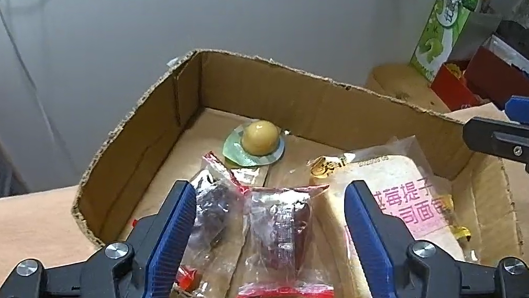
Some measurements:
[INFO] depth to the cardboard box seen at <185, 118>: 25.8 centimeters
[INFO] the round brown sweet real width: 2.8 centimeters
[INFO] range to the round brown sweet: 24.0 centimeters
